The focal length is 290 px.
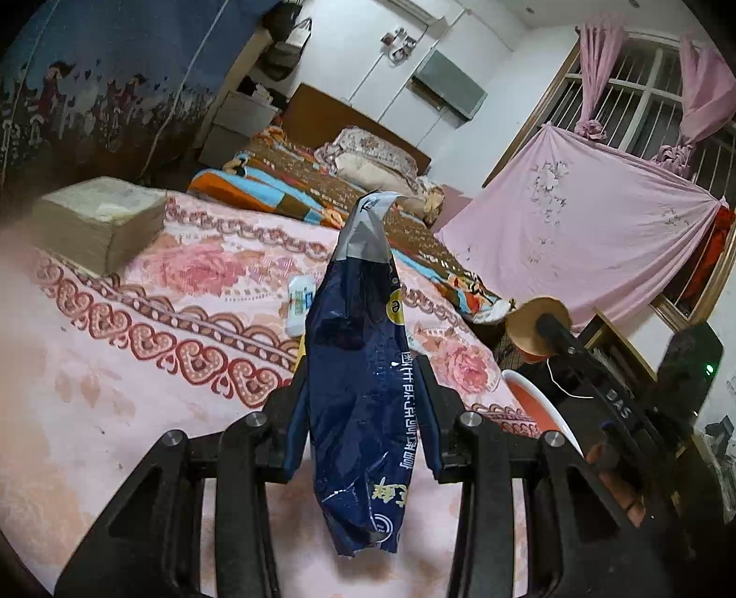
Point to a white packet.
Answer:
(301, 305)

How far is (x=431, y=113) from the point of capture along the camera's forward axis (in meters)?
2.323

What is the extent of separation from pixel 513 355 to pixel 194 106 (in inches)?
71.65

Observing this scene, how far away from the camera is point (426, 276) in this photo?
87.0 centimetres

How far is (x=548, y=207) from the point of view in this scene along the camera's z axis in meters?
1.388

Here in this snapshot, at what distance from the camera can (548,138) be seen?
1.478 m

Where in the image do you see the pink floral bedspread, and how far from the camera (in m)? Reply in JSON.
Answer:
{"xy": [133, 370], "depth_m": 0.102}

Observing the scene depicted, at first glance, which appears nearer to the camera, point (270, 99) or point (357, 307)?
point (357, 307)

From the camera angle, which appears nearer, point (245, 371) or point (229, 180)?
point (245, 371)

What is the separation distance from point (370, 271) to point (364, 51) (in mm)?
2784

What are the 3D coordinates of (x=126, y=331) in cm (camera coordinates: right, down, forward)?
(-13.3, 1.9, 11.6)

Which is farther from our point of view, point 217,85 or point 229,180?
point 217,85

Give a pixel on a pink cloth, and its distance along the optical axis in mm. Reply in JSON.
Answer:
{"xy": [577, 239], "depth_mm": 1183}

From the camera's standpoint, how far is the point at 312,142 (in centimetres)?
218.1

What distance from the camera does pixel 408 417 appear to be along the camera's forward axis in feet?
0.319

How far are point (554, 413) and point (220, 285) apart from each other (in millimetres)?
648

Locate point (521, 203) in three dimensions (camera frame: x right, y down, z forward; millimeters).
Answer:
(974, -602, 1568)

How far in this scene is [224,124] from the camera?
160.9 cm

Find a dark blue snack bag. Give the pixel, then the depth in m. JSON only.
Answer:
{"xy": [357, 440], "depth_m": 0.092}

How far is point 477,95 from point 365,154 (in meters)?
1.465

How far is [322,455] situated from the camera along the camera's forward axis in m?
0.090
